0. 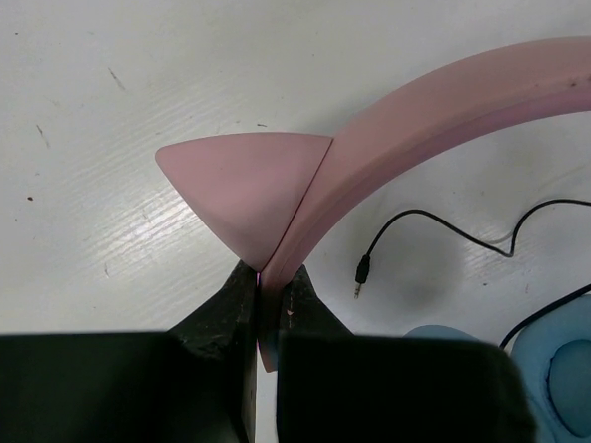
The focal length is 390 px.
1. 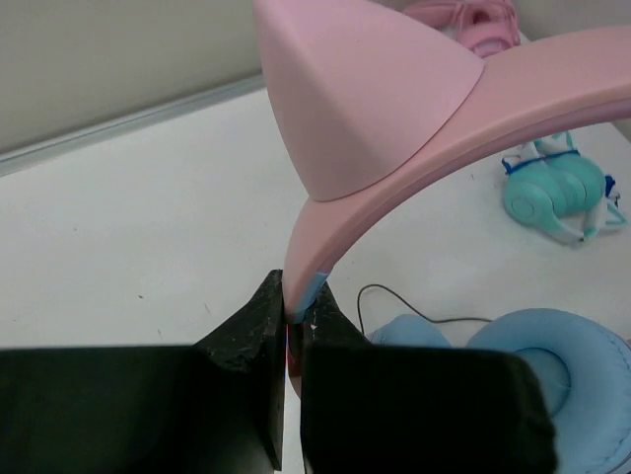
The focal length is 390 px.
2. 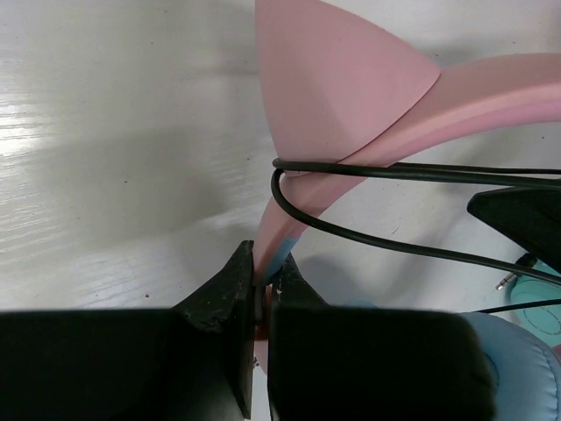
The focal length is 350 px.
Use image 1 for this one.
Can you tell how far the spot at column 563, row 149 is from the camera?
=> Approximately 0.562 metres.
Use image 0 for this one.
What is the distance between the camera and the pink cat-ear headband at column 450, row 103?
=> 0.090 metres.
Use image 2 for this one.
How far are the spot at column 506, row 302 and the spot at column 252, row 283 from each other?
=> It comes to 0.370 metres.
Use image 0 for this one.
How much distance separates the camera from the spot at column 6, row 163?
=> Estimated at 0.265 metres.
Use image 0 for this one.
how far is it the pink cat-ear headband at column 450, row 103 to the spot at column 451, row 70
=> Around 0.014 metres, point to point.
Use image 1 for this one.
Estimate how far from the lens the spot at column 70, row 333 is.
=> The spot at column 70, row 333 sits about 0.475 metres away.
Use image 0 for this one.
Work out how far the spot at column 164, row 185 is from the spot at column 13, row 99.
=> ~0.115 metres
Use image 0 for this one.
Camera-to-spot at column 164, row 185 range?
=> Estimated at 0.270 metres.
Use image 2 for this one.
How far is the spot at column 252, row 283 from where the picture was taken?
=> Depth: 0.103 metres.
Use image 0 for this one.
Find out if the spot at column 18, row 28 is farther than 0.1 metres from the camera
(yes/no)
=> Yes.
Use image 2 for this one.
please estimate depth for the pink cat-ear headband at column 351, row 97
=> 0.083 metres, roughly.
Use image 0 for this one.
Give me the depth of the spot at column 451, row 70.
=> Somewhere near 0.098 metres.
